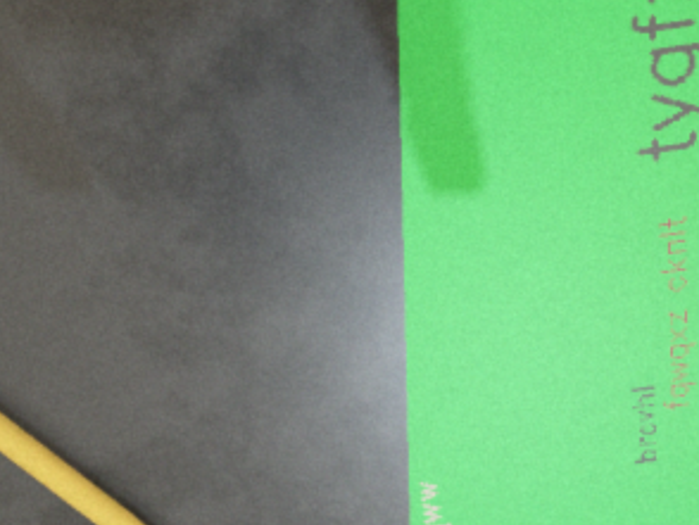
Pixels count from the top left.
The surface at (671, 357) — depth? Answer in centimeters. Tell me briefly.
Close to 16.9cm.
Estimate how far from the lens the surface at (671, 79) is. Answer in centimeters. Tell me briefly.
Approximately 15.3cm.
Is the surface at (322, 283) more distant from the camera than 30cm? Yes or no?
no
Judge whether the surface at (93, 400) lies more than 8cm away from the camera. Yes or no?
yes
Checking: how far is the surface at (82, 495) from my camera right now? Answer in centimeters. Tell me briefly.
Approximately 17.2cm.
